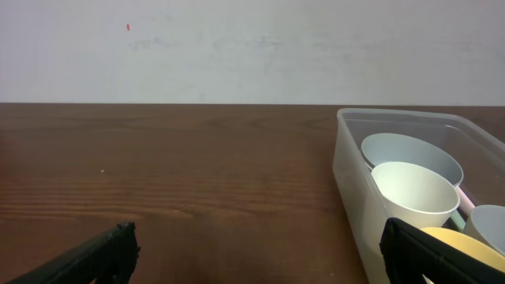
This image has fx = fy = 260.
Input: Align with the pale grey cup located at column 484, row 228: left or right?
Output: right
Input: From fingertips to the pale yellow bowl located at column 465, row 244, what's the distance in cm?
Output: 19.4
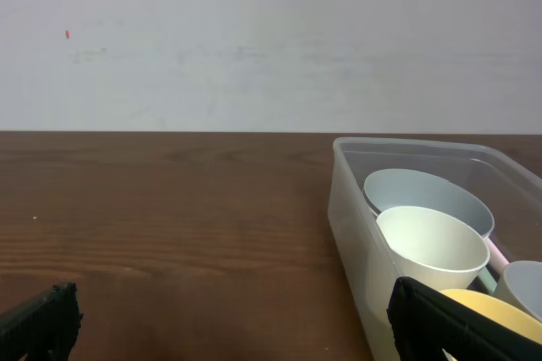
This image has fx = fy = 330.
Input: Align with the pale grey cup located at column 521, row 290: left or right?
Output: right
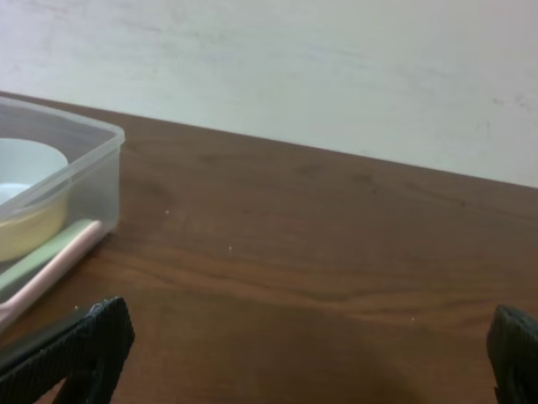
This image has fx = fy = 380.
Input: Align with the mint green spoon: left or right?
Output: left
